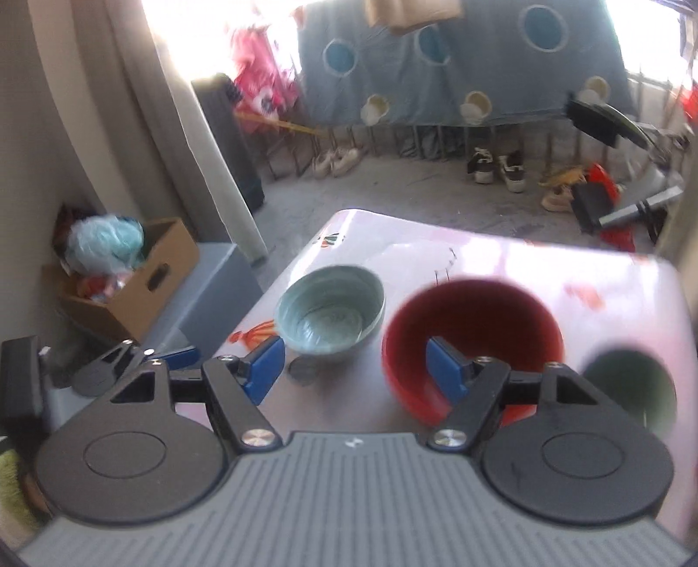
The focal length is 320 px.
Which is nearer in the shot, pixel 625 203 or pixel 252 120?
pixel 625 203

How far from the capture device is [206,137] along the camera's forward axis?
1.00m

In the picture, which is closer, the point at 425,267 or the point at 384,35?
the point at 425,267

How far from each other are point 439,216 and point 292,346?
3.711 ft

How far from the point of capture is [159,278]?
64.3 centimetres

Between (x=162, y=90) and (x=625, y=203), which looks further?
(x=162, y=90)

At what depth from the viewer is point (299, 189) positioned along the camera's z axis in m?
1.83

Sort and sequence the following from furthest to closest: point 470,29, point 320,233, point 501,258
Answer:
1. point 470,29
2. point 320,233
3. point 501,258

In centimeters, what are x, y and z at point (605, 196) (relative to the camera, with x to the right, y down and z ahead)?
(75.3, -21.5, 76.0)

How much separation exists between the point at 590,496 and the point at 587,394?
3.9 cm

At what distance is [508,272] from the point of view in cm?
41.7

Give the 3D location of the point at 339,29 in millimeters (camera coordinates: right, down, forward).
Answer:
(-82, -1260, 1402)

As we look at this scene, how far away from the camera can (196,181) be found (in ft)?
3.32

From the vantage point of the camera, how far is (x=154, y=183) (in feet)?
3.49

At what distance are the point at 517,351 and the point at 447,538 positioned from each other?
28.9 cm

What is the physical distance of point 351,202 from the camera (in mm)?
1592

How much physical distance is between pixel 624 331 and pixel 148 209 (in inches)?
57.98

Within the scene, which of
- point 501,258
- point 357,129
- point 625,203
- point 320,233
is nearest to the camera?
point 501,258

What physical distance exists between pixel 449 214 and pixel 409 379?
3.793 ft

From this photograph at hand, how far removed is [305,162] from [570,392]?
6.949 ft

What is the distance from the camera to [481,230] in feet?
4.02

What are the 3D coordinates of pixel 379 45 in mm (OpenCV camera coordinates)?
(123, -1118, 1376)

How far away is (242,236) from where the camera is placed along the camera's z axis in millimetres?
1262
